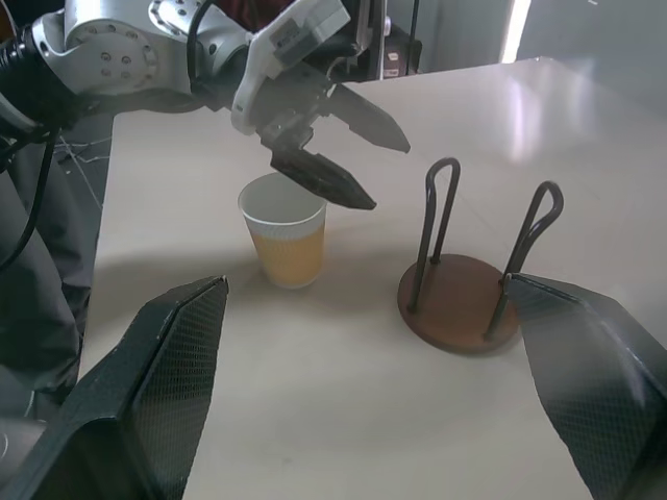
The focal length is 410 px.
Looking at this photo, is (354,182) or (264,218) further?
(264,218)

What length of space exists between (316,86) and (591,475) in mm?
249

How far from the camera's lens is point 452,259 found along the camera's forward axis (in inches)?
14.52

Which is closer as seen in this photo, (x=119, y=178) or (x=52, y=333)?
(x=119, y=178)

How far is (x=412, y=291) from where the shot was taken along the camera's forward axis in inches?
13.26

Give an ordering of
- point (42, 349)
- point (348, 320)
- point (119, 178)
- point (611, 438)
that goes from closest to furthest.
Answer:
point (611, 438)
point (348, 320)
point (119, 178)
point (42, 349)

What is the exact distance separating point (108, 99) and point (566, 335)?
302mm

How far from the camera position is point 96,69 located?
0.843 feet

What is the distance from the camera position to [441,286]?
344 millimetres

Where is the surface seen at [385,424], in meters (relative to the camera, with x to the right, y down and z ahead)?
(0.037, 0.113, 0.267)

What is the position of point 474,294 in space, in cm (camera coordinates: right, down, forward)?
(12.0, 3.6, 33.9)

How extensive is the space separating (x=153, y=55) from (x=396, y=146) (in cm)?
17.8

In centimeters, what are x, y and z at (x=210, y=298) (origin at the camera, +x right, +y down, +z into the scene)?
(-2.6, 1.0, 9.0)

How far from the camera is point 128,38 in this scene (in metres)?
0.247

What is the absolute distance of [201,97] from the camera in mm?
282

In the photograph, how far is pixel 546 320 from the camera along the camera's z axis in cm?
8.5

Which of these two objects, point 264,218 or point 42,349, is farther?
point 42,349

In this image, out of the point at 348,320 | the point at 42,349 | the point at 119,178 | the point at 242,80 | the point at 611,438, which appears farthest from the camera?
the point at 42,349

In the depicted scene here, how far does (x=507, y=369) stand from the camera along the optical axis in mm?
292

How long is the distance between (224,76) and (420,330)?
227 mm

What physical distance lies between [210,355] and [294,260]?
0.836ft

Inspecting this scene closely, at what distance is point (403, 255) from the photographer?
377mm

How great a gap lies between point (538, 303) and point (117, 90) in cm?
28.4
